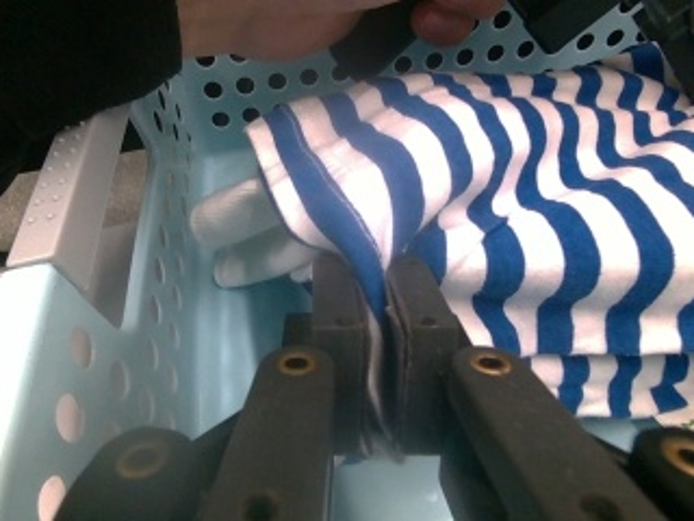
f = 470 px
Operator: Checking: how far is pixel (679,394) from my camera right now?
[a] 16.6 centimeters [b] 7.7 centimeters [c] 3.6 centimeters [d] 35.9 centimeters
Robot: a
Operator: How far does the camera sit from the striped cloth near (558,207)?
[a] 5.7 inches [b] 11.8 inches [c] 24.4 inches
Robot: a
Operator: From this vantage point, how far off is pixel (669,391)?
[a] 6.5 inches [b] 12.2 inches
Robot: a
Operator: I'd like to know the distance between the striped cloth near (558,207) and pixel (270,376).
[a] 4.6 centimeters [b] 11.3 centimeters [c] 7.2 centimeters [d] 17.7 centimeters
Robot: b
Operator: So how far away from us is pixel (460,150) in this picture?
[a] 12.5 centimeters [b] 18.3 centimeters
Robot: a
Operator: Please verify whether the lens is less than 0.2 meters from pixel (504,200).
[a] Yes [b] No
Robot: a
